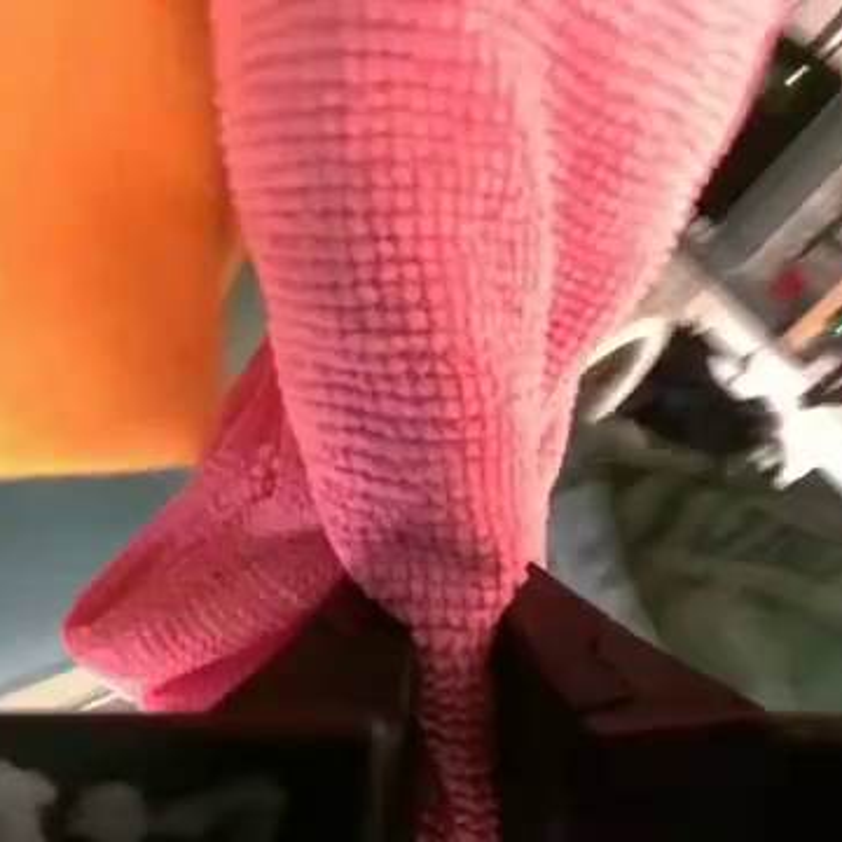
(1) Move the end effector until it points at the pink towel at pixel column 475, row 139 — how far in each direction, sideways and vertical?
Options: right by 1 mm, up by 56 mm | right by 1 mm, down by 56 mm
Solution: right by 1 mm, up by 56 mm
